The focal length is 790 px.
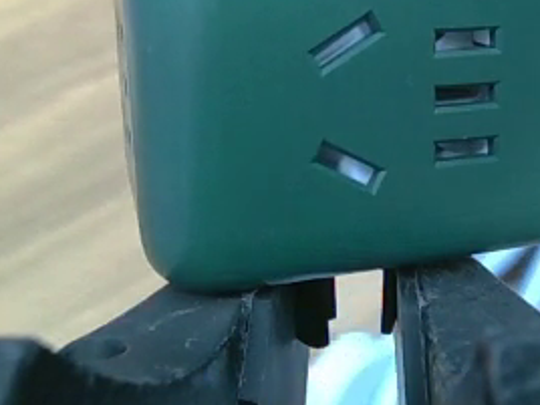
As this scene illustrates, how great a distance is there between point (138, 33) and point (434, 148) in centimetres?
3.4

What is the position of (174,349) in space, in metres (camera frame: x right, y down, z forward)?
(-0.009, 0.013, 0.077)

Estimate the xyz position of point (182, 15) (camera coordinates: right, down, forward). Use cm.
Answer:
(-0.9, -1.9, 7.9)

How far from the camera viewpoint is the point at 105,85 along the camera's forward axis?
0.349 meters

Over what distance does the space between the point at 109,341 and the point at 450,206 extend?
38mm

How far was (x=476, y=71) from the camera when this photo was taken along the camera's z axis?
0.084 metres

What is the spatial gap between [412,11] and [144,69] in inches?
1.11

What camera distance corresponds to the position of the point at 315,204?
0.085 metres

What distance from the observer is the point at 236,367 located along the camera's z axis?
6.9 cm

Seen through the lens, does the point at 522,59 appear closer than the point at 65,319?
Yes

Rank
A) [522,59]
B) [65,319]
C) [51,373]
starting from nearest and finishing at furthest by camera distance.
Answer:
1. [51,373]
2. [522,59]
3. [65,319]

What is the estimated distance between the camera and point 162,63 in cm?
8.1

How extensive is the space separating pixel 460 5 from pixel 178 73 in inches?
1.20

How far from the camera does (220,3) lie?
3.07 inches

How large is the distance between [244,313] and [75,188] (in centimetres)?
25.1

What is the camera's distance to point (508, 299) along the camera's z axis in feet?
0.285

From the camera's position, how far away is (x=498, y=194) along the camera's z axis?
89mm

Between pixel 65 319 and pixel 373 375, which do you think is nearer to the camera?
pixel 373 375

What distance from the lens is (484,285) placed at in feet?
0.298

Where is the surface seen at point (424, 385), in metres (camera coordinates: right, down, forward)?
(0.006, 0.008, 0.033)

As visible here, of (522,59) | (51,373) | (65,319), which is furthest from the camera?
(65,319)

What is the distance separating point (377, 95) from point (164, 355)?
3.3 cm

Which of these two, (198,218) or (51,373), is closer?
(51,373)
